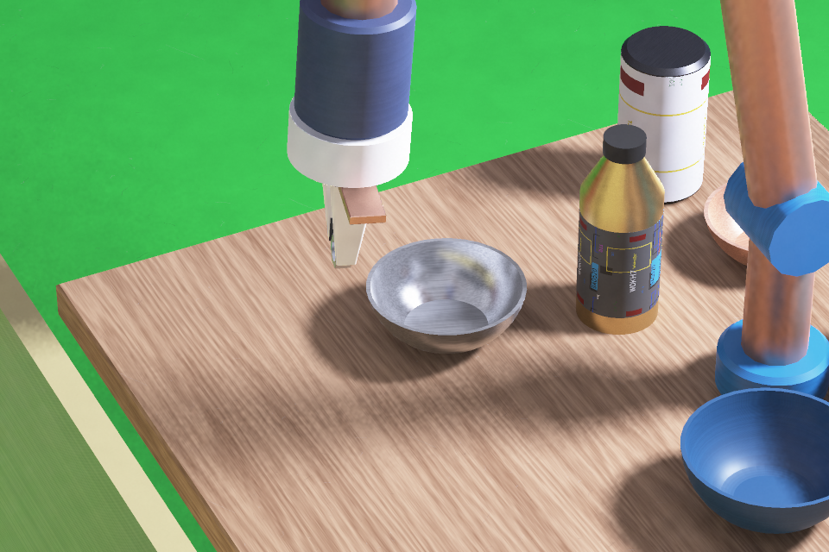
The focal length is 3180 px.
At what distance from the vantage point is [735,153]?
2.441m

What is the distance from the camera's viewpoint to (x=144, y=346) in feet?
7.386

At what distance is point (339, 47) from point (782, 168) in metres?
0.358

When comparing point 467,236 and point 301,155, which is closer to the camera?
point 301,155

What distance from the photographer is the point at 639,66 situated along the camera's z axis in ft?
7.614

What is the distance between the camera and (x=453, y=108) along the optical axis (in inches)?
160.39

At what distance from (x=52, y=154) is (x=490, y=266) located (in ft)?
5.878

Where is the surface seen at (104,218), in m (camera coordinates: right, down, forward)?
(-0.380, -0.070, 3.882)

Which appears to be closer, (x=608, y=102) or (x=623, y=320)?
(x=623, y=320)

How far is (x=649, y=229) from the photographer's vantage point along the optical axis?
2.213 meters

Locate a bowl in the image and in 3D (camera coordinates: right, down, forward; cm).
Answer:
(446, 293), at (2.3, 1.3, 228.9)

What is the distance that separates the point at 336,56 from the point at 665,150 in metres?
0.539

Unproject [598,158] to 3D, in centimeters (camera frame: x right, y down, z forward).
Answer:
(14.1, -9.0, 243.7)

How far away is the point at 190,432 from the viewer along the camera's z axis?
85.63 inches

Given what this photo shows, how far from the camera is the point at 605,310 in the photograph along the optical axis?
2250 mm

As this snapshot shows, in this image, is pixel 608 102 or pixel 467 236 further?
pixel 608 102

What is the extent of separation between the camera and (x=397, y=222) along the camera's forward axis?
2.371 metres

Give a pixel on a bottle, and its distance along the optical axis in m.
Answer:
[620, 236], 2.209 m

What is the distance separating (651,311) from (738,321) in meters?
0.074
